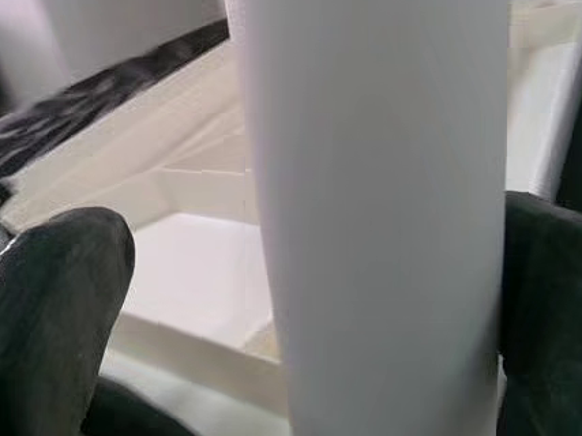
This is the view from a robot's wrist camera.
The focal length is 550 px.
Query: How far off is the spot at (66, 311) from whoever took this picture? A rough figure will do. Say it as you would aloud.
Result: Seven centimetres
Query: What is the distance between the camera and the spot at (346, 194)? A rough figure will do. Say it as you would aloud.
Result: Seven centimetres
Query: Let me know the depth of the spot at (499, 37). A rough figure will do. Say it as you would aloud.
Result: Six centimetres
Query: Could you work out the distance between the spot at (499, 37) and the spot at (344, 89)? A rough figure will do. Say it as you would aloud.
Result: Two centimetres
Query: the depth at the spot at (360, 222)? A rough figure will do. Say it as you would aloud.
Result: Seven centimetres
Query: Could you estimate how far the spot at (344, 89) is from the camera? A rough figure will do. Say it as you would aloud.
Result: Six centimetres
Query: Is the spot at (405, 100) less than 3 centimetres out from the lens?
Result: No
